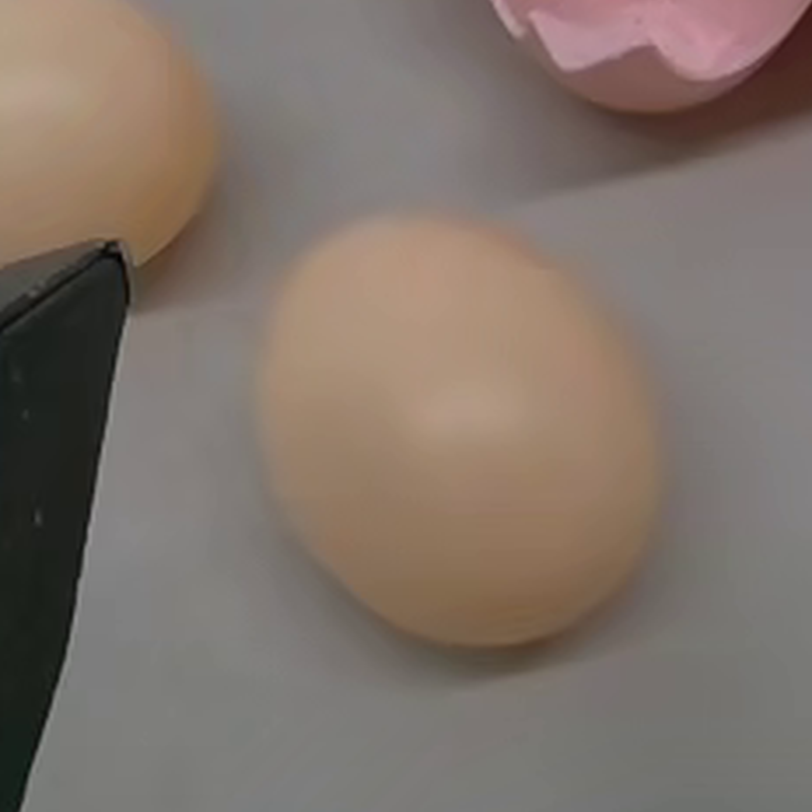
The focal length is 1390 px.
Question: I'd like to know the width of the egg @ (456, 407). Tell me briefly.
Answer: About 3.9 cm.

Question: Camera-to-egg @ (456, 407) range? Tell me briefly.
Answer: Its depth is about 13.0 cm.

